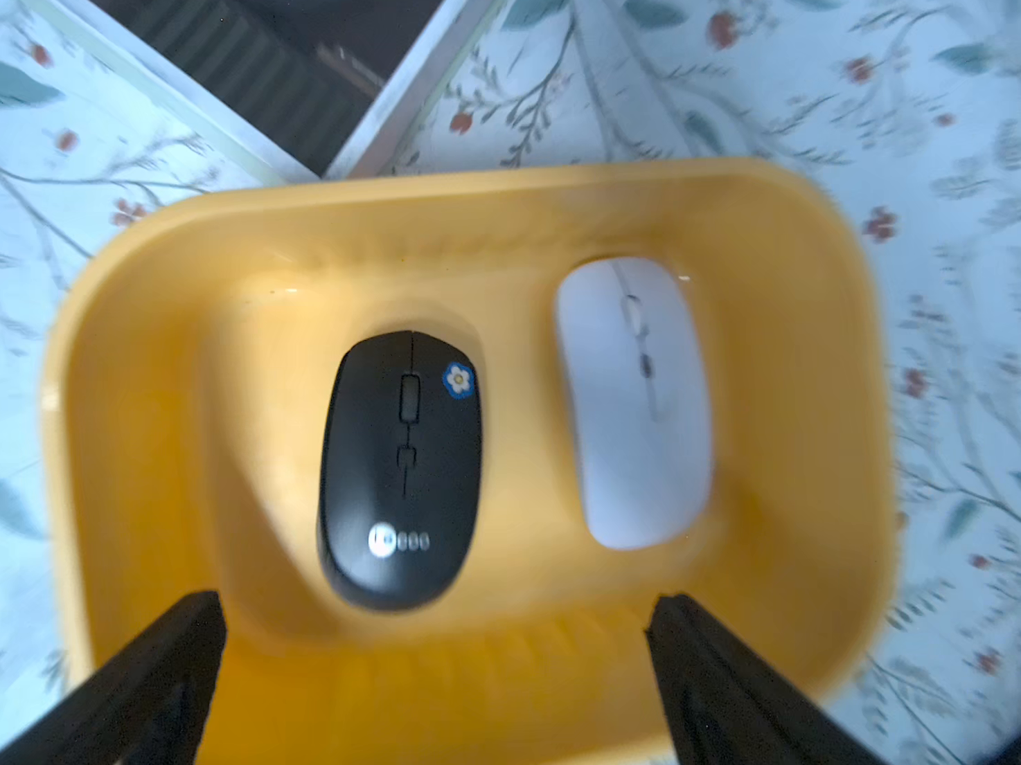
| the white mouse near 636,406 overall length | 0.11 metres. |
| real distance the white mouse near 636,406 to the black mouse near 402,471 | 0.09 metres. |
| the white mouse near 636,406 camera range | 0.18 metres. |
